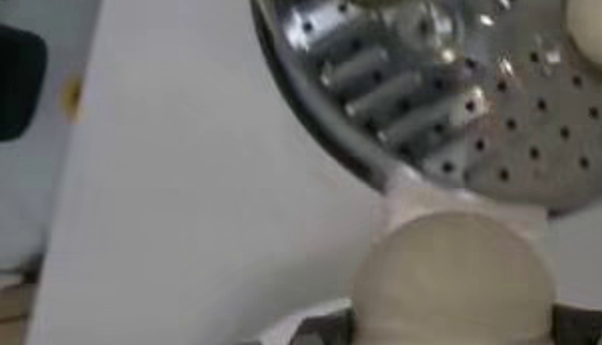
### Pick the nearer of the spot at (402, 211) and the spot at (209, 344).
The spot at (402, 211)

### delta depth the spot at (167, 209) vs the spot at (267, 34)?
183 mm

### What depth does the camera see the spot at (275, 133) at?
545 mm

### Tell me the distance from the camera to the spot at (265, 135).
545 mm

